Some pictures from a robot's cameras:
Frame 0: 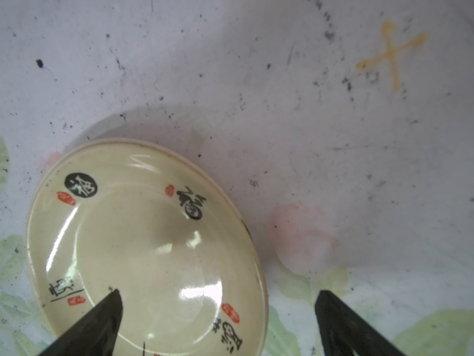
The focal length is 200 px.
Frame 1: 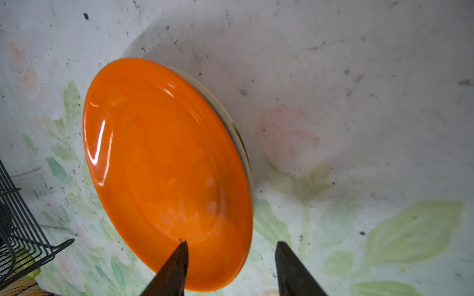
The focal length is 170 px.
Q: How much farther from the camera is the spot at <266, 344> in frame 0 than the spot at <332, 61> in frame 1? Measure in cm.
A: 4.0
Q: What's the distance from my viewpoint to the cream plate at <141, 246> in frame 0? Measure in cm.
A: 11.9
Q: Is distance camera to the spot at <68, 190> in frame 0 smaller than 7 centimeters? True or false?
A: False
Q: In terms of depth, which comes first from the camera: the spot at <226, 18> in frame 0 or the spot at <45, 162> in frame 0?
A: spot at <226, 18> in frame 0
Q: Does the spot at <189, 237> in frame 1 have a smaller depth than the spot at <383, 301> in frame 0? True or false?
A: False
